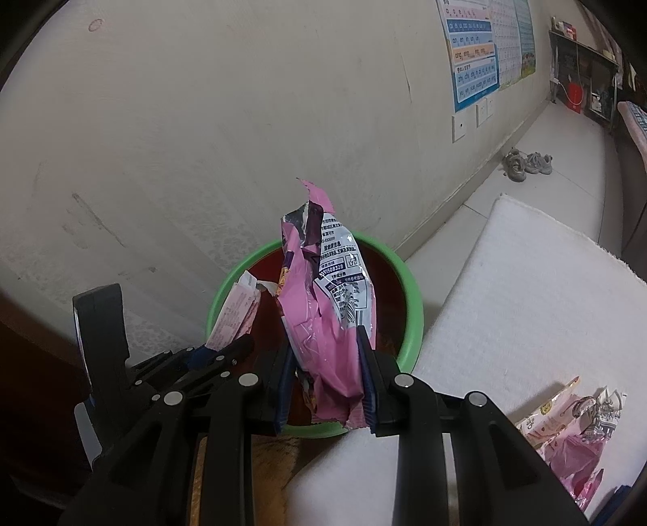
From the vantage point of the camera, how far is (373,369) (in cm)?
8.3

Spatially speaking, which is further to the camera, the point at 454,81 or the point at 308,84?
the point at 454,81

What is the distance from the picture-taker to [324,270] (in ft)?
0.37

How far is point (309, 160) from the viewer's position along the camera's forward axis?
388mm

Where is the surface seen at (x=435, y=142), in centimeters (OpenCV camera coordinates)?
(29.2, -34.2, 54.6)

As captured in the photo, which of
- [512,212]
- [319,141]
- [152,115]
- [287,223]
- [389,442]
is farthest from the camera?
[319,141]

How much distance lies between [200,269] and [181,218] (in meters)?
0.10

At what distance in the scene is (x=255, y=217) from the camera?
394mm

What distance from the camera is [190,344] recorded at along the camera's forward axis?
0.46m

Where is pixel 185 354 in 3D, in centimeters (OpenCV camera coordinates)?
(-12.5, 7.4, 18.9)

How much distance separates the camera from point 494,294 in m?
0.22

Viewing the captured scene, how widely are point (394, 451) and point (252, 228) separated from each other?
0.38m

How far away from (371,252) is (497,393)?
201 mm

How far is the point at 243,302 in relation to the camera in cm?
20.4

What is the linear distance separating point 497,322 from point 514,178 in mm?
989

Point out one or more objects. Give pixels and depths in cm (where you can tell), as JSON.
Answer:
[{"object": "white mat", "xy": [526, 304], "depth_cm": 19.7}, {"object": "chart", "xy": [475, 69]}, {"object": "magenta bag", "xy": [328, 308], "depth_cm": 10.6}]

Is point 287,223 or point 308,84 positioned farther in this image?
point 308,84

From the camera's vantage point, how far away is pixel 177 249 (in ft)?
1.11
